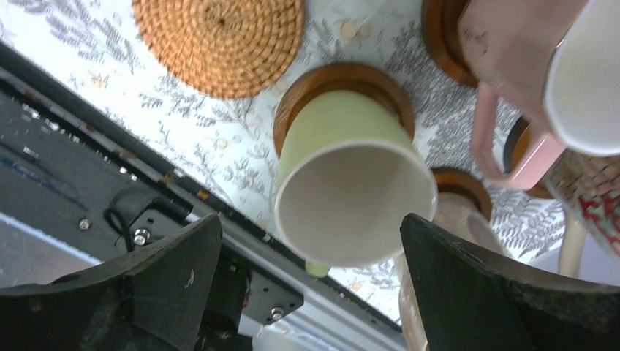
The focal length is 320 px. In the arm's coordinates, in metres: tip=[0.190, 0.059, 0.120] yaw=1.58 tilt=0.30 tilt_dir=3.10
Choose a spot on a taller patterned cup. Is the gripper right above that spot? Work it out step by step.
Taller patterned cup: pixel (593, 190)
Spot straight below the gripper: (309, 120)
Offset right in the image: about 0.178 m
Offset up in the image: about -0.018 m
Image right, in the arm's axes = (cos(yaw), sin(yaw)) = (cos(1.58), sin(1.58)) = (-0.009, 1.000)
Image up, in the arm's axes = (-sin(yaw), cos(yaw)) = (-1.000, -0.009)
Move = offset right * image right + offset up * image up = 0.178 * (-0.009, 1.000) + (-0.018) * (-1.000, -0.009) = (0.016, 0.178) m
Target = tip + move = (0.190, 0.059) + (0.016, 0.178) = (0.206, 0.237) m
Distance to move = sqrt(0.016^2 + 0.178^2) = 0.179 m
Lined up (within 0.02 m)? 0.179 >= 0.02, so no
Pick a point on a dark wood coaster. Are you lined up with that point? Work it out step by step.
Dark wood coaster: pixel (343, 80)
Spot straight below the gripper: (309, 120)
Offset right in the image: about 0.024 m
Offset up in the image: about 0.034 m
Image right, in the arm's axes = (cos(yaw), sin(yaw)) = (cos(1.58), sin(1.58)) = (-0.009, 1.000)
Image up, in the arm's axes = (-sin(yaw), cos(yaw)) = (-1.000, -0.009)
Move = offset right * image right + offset up * image up = 0.024 * (-0.009, 1.000) + 0.034 * (-1.000, -0.009) = (-0.034, 0.024) m
Target = tip + move = (0.190, 0.059) + (-0.034, 0.024) = (0.156, 0.083) m
Distance to move = sqrt((-0.034)^2 + 0.024^2) = 0.042 m
Lined up (within 0.02 m)? 0.042 >= 0.02, so no
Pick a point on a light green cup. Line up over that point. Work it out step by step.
Light green cup: pixel (352, 190)
Spot straight below the gripper: (309, 120)
Offset right in the image: about 0.028 m
Offset up in the image: about -0.026 m
Image right, in the arm's axes = (cos(yaw), sin(yaw)) = (cos(1.58), sin(1.58)) = (-0.009, 1.000)
Image up, in the arm's axes = (-sin(yaw), cos(yaw)) = (-1.000, -0.009)
Move = offset right * image right + offset up * image up = 0.028 * (-0.009, 1.000) + (-0.026) * (-1.000, -0.009) = (0.026, 0.028) m
Target = tip + move = (0.190, 0.059) + (0.026, 0.028) = (0.216, 0.087) m
Distance to move = sqrt(0.026^2 + 0.028^2) = 0.038 m
Already lined up (within 0.02 m)? 0.038 >= 0.02, so no
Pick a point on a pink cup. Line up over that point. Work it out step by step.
Pink cup: pixel (526, 66)
Spot straight below the gripper: (309, 120)
Offset right in the image: about 0.087 m
Offset up in the image: about 0.066 m
Image right, in the arm's axes = (cos(yaw), sin(yaw)) = (cos(1.58), sin(1.58)) = (-0.009, 1.000)
Image up, in the arm's axes = (-sin(yaw), cos(yaw)) = (-1.000, -0.009)
Move = offset right * image right + offset up * image up = 0.087 * (-0.009, 1.000) + 0.066 * (-1.000, -0.009) = (-0.067, 0.086) m
Target = tip + move = (0.190, 0.059) + (-0.067, 0.086) = (0.123, 0.145) m
Distance to move = sqrt((-0.067)^2 + 0.086^2) = 0.109 m
Already lined up (within 0.02 m)? 0.109 >= 0.02, so no
